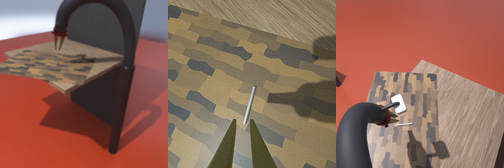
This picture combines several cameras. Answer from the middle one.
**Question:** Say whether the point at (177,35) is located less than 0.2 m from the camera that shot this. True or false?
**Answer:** false

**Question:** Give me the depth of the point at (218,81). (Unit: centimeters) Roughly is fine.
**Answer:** Close to 29 cm.

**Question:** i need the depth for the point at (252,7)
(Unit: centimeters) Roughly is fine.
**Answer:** I'd say 32 cm.

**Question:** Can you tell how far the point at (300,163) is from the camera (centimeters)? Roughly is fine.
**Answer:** 23 cm from the camera.

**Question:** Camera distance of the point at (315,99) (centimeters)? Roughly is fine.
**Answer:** The depth is 25 cm.

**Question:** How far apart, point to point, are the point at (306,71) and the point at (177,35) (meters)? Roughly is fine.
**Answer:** That's roughly 0.36 m.

